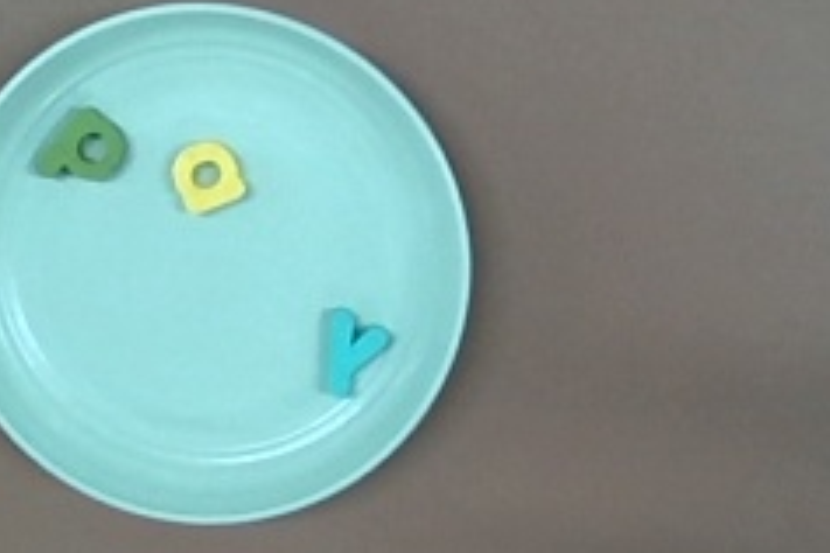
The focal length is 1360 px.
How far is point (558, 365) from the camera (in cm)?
53.8
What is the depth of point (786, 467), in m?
0.54
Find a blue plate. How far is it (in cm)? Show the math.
Location: (141, 341)
Endpoints: (204, 5), (204, 523)
Apparent span = 523 − 5 = 518 px
True span ≈ 20.1 cm
Distance = focal length × true span ÷ apparent span = 1360 × 20.1 ÷ 518 = 52.8 cm
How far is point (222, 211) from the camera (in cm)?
52.4
